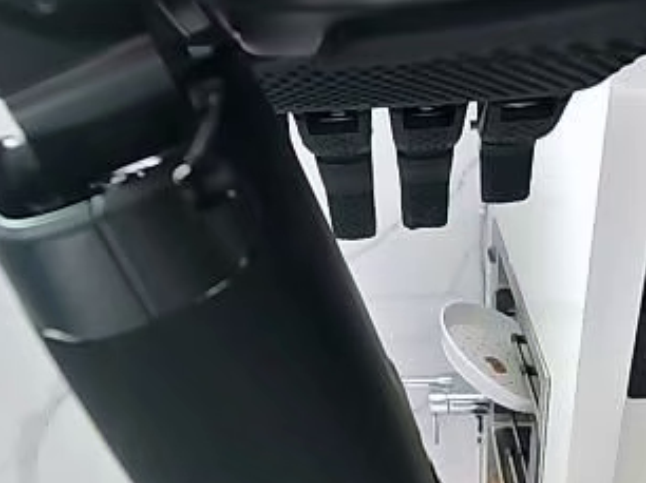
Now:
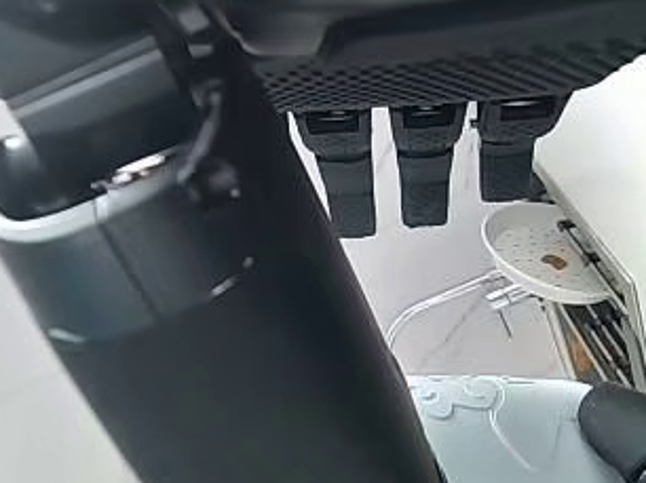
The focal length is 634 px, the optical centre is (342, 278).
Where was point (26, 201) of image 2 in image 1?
on the gripper
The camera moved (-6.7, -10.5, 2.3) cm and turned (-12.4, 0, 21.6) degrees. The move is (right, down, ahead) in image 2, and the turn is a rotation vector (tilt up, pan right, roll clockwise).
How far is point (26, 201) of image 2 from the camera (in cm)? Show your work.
In image 1: it moves with the camera, so can't triangulate
Depth ~ 5.9 cm
